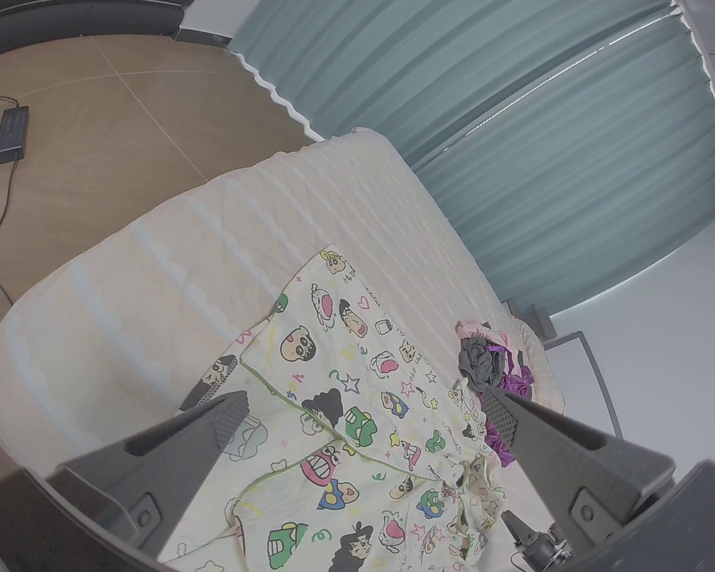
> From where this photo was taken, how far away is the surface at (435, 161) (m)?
1.401 m
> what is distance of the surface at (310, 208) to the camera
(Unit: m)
0.412 m
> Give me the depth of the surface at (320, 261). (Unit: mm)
361 mm
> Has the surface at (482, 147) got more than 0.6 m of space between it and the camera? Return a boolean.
True
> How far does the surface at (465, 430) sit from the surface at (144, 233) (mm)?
583 mm
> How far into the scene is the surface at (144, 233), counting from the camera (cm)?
19.8 cm
